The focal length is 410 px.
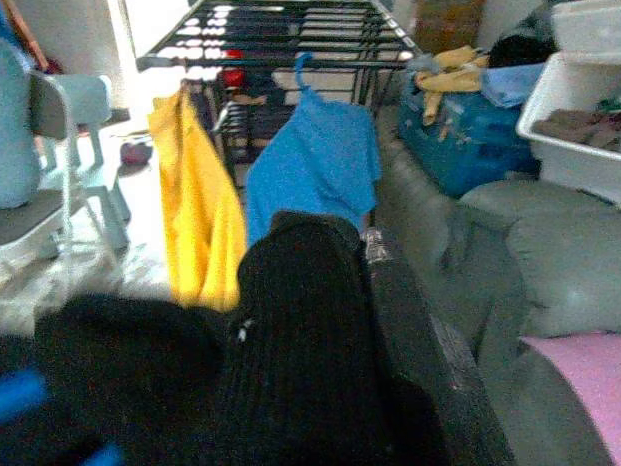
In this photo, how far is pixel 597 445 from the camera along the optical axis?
0.519 metres

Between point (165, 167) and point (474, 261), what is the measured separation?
0.702 metres

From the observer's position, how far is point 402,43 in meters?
0.909

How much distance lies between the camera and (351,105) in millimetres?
814

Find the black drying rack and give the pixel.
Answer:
(282, 34)

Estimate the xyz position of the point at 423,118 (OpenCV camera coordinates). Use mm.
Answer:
(328, -331, 1148)

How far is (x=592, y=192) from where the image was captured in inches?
33.15

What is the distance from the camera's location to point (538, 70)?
0.997m

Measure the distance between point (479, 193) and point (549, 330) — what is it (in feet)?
1.163

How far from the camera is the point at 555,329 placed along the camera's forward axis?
0.658 m

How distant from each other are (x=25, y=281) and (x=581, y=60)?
172.4cm

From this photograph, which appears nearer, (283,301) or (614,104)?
(283,301)

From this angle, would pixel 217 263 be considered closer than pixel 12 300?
Yes

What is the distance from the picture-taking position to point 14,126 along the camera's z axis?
100.8 centimetres

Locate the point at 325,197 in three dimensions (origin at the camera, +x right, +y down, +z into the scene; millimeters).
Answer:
(32, -74, 828)

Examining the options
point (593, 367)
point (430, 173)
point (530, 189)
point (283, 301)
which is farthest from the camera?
point (430, 173)

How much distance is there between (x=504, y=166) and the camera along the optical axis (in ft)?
3.267

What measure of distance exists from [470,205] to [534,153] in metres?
0.217
